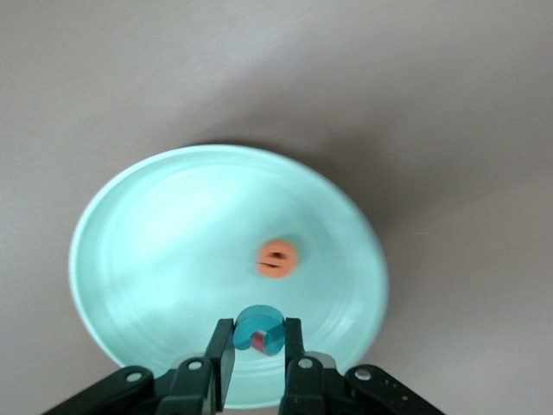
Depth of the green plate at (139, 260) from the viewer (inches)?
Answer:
about 9in
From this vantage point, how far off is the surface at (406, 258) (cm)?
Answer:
about 23cm
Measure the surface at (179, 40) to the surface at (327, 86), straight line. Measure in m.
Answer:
about 0.08m
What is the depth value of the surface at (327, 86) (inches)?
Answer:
about 7in
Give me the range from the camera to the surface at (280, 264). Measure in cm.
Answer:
about 21cm
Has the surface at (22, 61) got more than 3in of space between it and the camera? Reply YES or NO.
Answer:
YES
